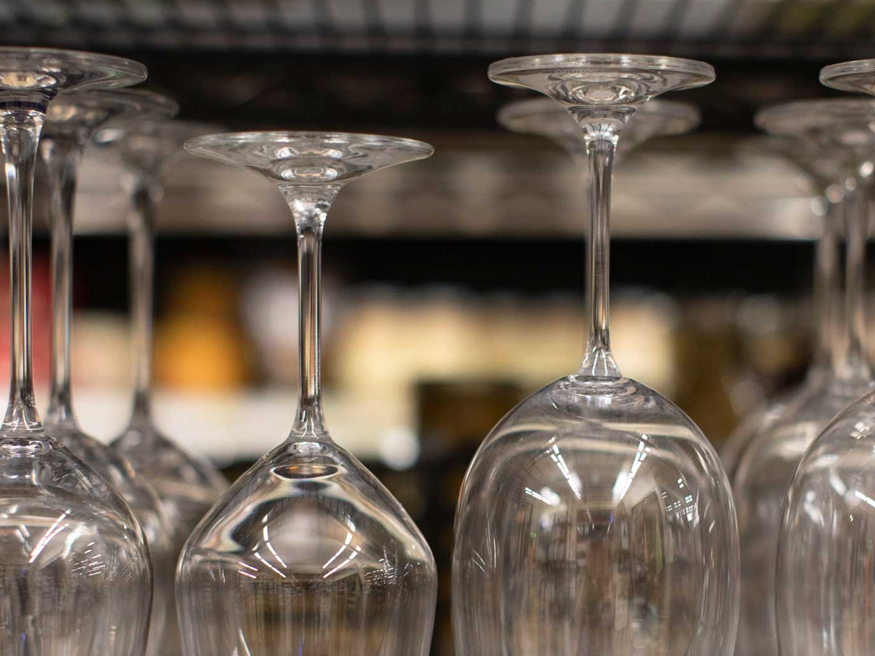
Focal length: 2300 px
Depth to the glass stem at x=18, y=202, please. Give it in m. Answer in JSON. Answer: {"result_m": 0.673}
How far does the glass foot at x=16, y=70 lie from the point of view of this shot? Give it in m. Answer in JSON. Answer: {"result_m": 0.653}
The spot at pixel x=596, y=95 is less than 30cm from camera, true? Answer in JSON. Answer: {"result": false}
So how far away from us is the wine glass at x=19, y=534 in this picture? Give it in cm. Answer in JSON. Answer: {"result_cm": 66.6}
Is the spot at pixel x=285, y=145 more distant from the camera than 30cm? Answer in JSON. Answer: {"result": true}
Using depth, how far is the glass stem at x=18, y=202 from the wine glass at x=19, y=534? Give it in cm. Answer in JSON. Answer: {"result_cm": 9.7}
